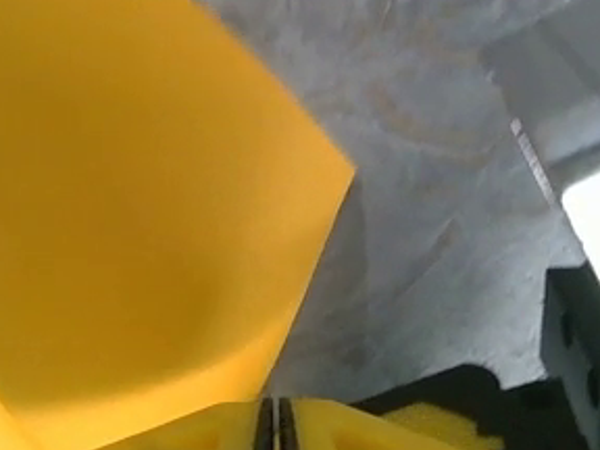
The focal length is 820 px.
how far away is the point at (203, 292) from the camera in this shot
5.2 in

Q: distance between the point at (580, 67) and the point at (21, 148)?
2.8 in

How far away from the viewer does the point at (21, 148) sit?
3.9 in

In this picture, how far from the camera is the point at (34, 305)?
4.2 in

farther from camera: the point at (140, 182) or the point at (403, 388)?
the point at (403, 388)

which of the point at (580, 67) and the point at (394, 294) does the camera see from farther away
the point at (394, 294)

